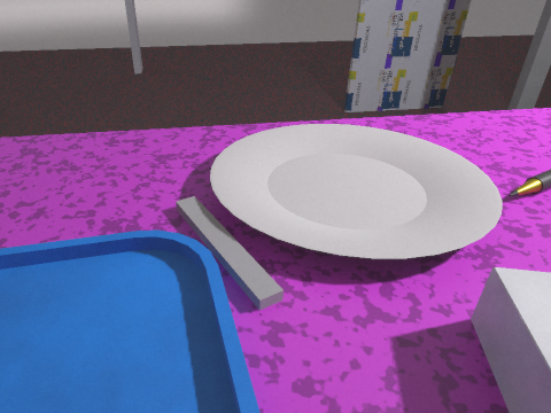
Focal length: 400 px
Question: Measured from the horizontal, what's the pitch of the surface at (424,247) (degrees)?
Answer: 13°

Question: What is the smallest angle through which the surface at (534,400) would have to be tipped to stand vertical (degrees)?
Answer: 0°

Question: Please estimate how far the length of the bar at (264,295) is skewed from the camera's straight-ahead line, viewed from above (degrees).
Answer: 36°

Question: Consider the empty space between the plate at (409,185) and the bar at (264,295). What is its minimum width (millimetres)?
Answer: 12 mm

